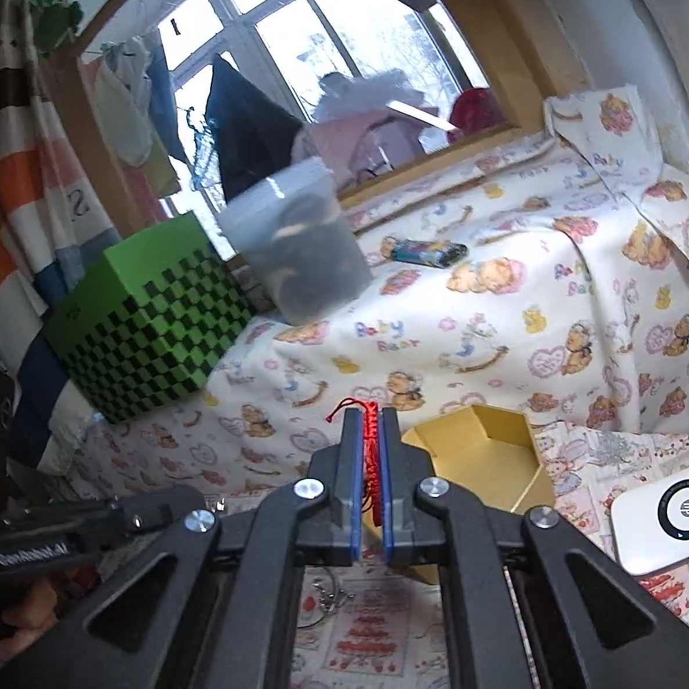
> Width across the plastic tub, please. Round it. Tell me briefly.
Approximately 3 inches.
